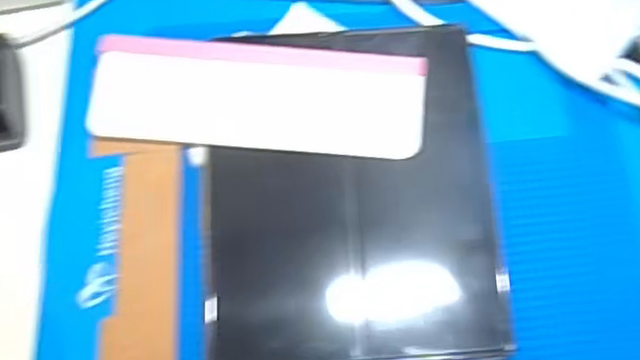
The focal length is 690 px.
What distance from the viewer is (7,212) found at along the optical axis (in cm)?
32.5

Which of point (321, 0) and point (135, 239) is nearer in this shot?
point (135, 239)

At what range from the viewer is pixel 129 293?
302 mm

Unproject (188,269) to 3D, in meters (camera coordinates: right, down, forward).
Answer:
(-0.056, 0.039, 0.303)

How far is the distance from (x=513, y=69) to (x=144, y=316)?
0.201 meters

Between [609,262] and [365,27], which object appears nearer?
[609,262]

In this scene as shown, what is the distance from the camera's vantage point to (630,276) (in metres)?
0.305

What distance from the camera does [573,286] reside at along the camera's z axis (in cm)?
29.9

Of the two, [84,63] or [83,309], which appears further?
[84,63]

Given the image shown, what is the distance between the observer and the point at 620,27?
13.17 inches

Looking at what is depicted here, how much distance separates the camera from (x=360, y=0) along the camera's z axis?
0.347 meters

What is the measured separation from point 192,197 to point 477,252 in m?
0.128

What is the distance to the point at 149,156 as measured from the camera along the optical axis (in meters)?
0.321

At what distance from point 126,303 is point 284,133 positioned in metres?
0.101

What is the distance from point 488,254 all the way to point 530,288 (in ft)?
0.074

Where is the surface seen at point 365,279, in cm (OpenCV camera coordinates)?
(1.9, 4.3, 29.6)

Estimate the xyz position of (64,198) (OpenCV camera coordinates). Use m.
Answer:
(-0.116, 0.008, 0.321)

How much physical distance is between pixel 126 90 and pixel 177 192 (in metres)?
0.055

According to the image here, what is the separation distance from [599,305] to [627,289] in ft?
0.053

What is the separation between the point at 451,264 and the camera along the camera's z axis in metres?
0.298

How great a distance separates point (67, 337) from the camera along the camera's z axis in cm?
30.0
